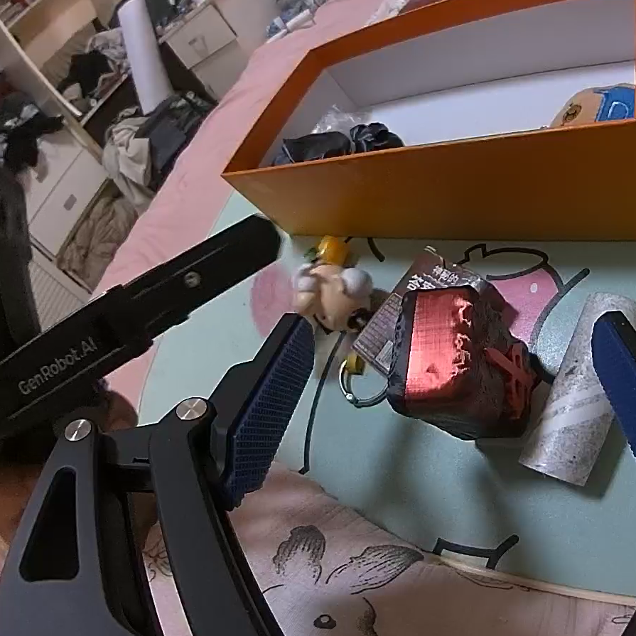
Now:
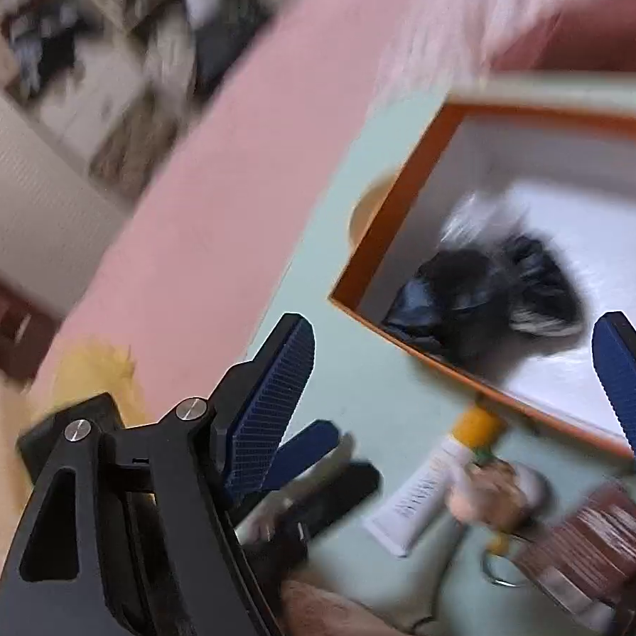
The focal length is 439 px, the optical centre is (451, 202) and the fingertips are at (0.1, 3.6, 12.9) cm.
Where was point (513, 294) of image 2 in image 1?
[352, 148]
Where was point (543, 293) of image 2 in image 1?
[375, 144]
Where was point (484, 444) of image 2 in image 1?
[331, 262]
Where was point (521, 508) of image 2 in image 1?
[343, 291]
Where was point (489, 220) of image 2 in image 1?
[344, 120]
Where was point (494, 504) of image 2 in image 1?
[317, 288]
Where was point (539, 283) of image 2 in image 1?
[374, 139]
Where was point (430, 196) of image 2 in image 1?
[303, 112]
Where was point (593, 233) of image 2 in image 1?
[423, 117]
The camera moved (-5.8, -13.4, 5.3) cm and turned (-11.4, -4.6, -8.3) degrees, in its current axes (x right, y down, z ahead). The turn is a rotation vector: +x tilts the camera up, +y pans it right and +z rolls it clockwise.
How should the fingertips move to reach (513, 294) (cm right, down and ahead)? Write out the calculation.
In image 1: (352, 148)
Lens distortion: small
With the camera's turn undone = (352, 148) rotated by (11.4, 4.6, 8.3) degrees = (400, 46)
Disparity in y = 46 − 294 = -248 px
Pixels from centre = 46 − 202 = -156 px
Depth = (focal length × move down − pixels from centre × move ahead) ÷ disparity = (439 × (-13.4) − (-156) × 5.3) ÷ (-248) = (-5882.6 − (-826.8)) ÷ (-248) = -5055.8 ÷ (-248) = 20.4 cm
Right of the camera = (x − centre x) × depth ÷ focal length = (513 − 451) × 20.4 ÷ 439 = 2.9 cm
Down from the camera = (y − centre y) × depth ÷ focal length = (294 − 202) × 20.4 ÷ 439 = 4.3 cm
Offset = (right, down, depth) − fingertips = (2.9, 4.3, 20.4) − (0.1, 3.6, 12.9) = (2.8, 0.7, 7.5) cm
Between the fingers? no
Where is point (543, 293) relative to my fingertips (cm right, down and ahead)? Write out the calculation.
In image 1: (375, 144)
Lens distortion: small
With the camera's turn undone = (375, 144) rotated by (11.4, 4.6, 8.3) degrees = (424, 44)
Disparity in y = 44 − 293 = -249 px
Pixels from centre = 44 − 202 = -158 px
Depth = (focal length × move down − pixels from centre × move ahead) ÷ disparity = (439 × (-13.4) − (-158) × 5.3) ÷ (-249) = (-5882.6 − (-837.4)) ÷ (-249) = -5045.2 ÷ (-249) = 20.3 cm
Right of the camera ≈ 4.4 cm
Down from the camera ≈ 4.3 cm
Offset = (right, down, depth) − fingertips = (4.4, 4.3, 20.3) − (0.1, 3.6, 12.9) = (4.3, 0.7, 7.4) cm
Between the fingers? no
